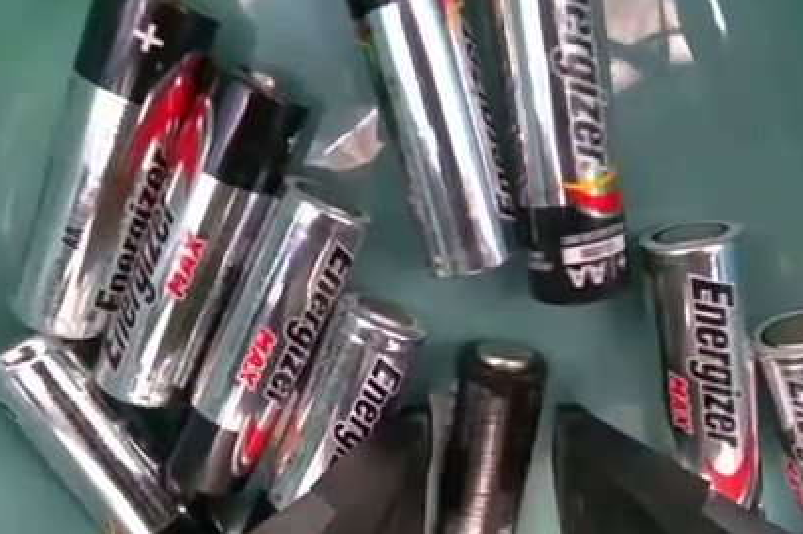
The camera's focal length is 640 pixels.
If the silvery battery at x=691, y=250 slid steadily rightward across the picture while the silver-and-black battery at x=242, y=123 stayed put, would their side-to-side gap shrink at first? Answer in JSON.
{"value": "no"}
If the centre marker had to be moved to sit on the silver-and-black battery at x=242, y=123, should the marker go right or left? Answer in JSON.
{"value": "left"}
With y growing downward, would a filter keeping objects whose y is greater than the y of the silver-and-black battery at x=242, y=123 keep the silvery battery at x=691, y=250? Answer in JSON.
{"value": "yes"}
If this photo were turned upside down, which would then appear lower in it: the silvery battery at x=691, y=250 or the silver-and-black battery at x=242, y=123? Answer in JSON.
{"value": "the silver-and-black battery"}
